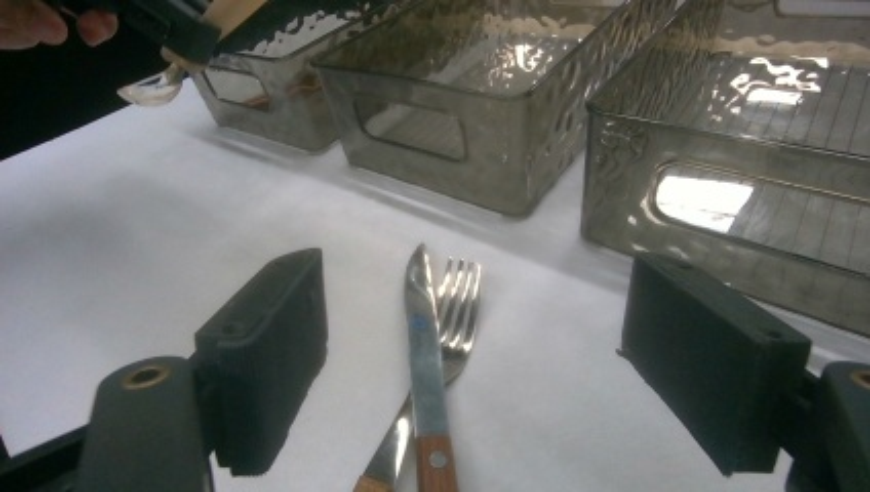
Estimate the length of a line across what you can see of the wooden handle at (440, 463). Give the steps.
Real size: about 1.3 cm
Opposite edges: (417, 463), (454, 463)
Apparent size = 454 - 417 = 37 px
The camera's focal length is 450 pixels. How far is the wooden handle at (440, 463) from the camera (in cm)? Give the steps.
Depth = focal length * real size / apparent size = 450 * 1.3 / 37 = 15.8 cm
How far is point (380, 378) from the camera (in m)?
0.200
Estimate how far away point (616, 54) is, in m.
0.284
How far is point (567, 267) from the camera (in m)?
0.229
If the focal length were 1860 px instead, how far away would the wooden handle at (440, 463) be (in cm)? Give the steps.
Depth = focal length * real size / apparent size = 1860 * 1.3 / 37 = 65.4 cm
